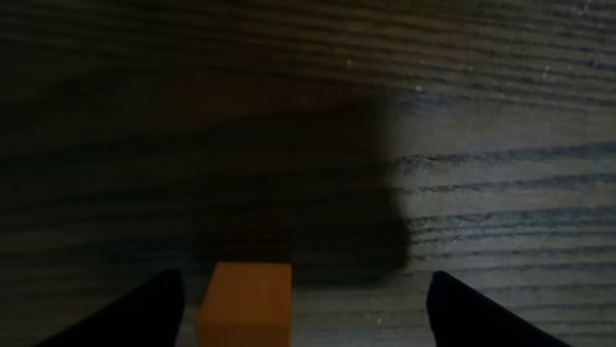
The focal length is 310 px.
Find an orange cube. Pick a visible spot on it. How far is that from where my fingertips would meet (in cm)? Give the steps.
Where the fingertips would meet: at (301, 289), depth: about 9.6 cm
Orange cube: at (245, 304), depth: about 9.0 cm
Forward = object depth - fingertip depth = 9.0 - 9.6 = -0.6 cm
Right of the fingertips: about -1.6 cm
Down from the fingertips: about 0.2 cm
Straight-line distance = sqrt(forward^2 + right^2 + down^2) = sqrt((-0.6)^2 + (-1.6)^2 + 0.2^2) = 1.7 cm
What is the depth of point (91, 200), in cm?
9.9
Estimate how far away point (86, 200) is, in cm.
9.9
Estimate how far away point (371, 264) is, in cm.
10.8
